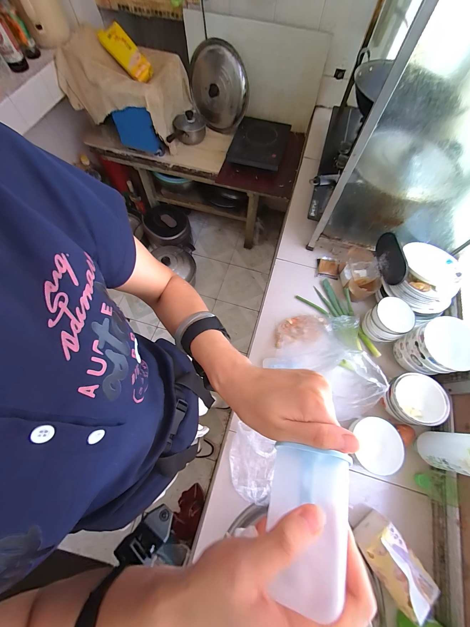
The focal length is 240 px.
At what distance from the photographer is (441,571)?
54.0 centimetres

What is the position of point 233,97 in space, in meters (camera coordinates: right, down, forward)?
(-0.008, -1.081, 1.211)

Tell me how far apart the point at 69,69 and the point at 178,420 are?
156.6 cm

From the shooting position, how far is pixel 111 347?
207mm

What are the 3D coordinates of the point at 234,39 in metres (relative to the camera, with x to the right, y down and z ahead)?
(-0.004, -1.207, 1.065)

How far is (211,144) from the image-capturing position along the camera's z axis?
132.3cm

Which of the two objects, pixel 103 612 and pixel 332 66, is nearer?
pixel 103 612

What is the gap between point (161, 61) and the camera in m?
1.187

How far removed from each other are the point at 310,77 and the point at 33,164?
4.545 feet

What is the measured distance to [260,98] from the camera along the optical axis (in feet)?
3.980

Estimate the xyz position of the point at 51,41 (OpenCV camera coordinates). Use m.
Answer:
(-0.776, -1.151, 1.026)

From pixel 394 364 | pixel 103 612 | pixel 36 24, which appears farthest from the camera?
pixel 36 24

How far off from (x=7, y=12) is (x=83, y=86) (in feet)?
0.929

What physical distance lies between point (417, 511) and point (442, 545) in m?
0.075

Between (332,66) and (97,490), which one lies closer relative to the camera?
(97,490)

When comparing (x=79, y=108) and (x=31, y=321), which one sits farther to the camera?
(x=79, y=108)

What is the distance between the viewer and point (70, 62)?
3.454ft

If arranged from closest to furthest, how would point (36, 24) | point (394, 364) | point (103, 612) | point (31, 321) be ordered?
point (31, 321), point (103, 612), point (394, 364), point (36, 24)

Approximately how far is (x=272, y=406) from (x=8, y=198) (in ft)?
0.807

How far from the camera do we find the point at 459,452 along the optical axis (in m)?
0.502

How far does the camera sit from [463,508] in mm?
544

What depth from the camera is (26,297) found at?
16.7 cm

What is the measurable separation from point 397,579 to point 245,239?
1.608 meters
